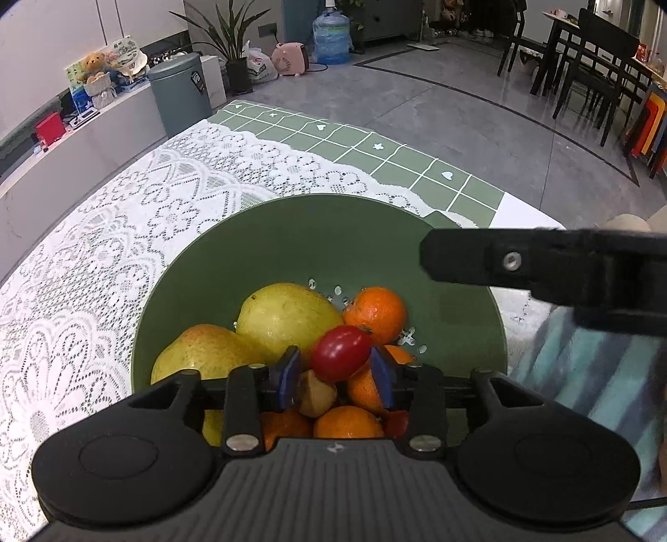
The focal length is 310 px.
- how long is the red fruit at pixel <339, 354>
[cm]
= 3.4
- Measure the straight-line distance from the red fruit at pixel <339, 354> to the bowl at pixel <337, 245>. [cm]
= 9.6
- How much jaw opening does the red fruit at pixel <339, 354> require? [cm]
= 2.4
